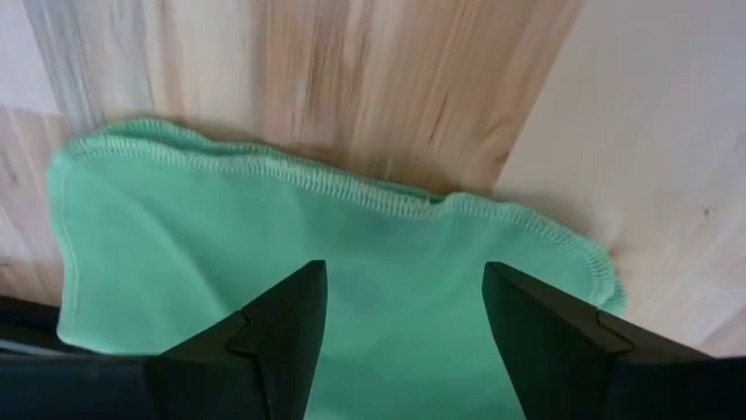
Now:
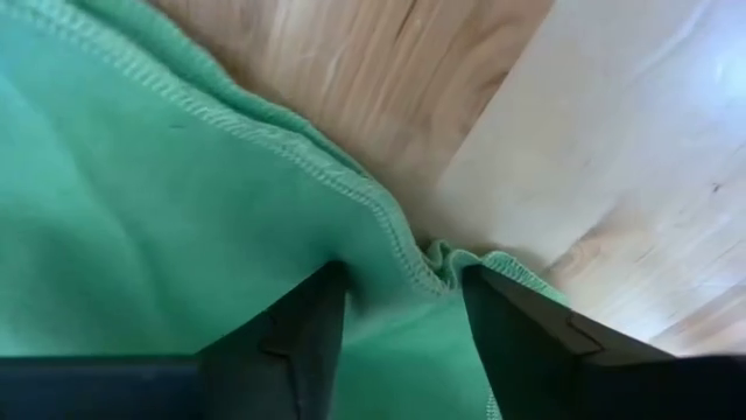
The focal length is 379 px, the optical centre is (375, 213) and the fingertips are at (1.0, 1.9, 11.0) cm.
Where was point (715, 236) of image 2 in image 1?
[719, 250]
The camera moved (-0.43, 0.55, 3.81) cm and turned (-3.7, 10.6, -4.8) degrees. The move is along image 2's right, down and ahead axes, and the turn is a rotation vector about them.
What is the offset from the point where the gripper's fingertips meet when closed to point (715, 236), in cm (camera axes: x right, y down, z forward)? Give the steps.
Same point in image 1: (719, 250)
Lens distortion: small
Corrected for the turn = (719, 250) rotated by (3.7, -10.6, 4.8) degrees = (604, 244)
Parallax in x = 604 - 715 = -111 px
Pixels from centre = 604 - 375 = 229 px
Depth = (focal length · move right - pixels from centre · move ahead) / parallax = (379 · (-0.43) - 229 · 3.81) / (-111) = (-162.97 - 872.49) / (-111) = -1035.46 / (-111) = 9.3 cm
Right of the camera = (x - centre x) · depth / focal length = (715 - 375) · 9.3 / 379 = 8.3 cm
Down from the camera = (y - centre y) · depth / focal length = (236 - 213) · 9.3 / 379 = 0.6 cm
Offset = (right, down, depth) - fingertips = (8.3, 0.6, 9.3) - (1.0, 1.9, 11.0) = (7.3, -1.3, -1.7) cm
Would the fingertips close on that exact spot? no
